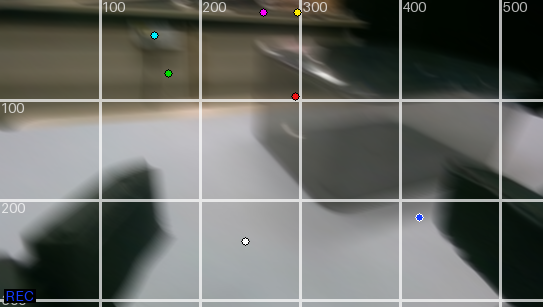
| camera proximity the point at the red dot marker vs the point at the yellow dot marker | the point at the red dot marker |
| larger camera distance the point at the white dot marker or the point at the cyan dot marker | the point at the cyan dot marker |
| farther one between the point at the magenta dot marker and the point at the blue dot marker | the point at the magenta dot marker |
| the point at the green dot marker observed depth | 55.1 in |
